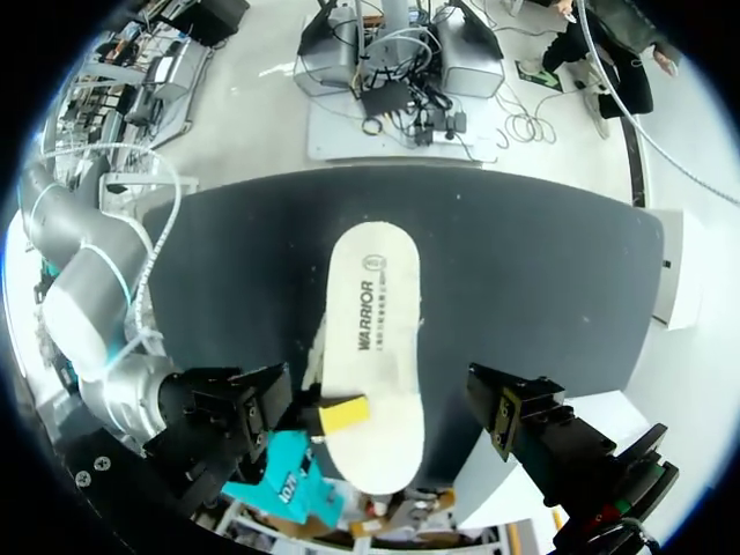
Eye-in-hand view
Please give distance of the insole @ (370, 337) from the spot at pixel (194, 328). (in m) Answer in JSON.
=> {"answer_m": 0.451}
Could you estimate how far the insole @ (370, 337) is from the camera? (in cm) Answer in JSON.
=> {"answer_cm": 17.4}
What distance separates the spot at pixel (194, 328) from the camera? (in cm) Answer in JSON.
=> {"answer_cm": 40.8}
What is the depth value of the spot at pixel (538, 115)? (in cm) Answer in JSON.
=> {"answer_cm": 78.2}
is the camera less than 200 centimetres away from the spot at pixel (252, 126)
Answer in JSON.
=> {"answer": true}
